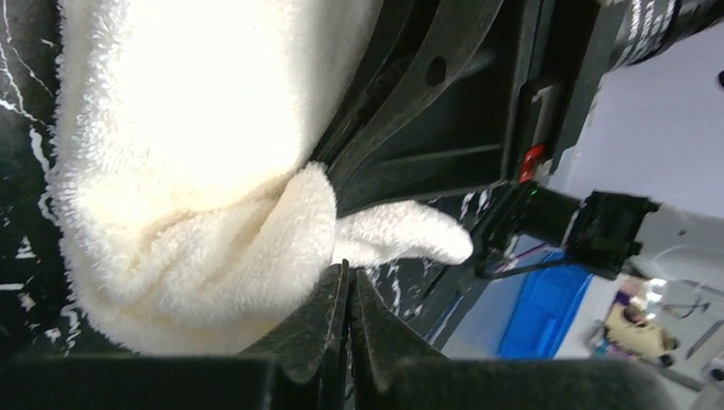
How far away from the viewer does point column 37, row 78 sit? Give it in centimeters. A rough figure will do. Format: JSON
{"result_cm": 11}
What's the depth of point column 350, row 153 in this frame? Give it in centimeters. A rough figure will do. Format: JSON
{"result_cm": 17}
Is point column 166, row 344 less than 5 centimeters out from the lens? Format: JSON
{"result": false}
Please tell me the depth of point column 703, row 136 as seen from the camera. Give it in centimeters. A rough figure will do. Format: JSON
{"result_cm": 65}
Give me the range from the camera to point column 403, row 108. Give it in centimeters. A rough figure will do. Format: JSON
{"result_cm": 15}
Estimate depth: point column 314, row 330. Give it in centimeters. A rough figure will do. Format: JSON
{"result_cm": 9}
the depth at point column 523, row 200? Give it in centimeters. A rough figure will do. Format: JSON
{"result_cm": 52}
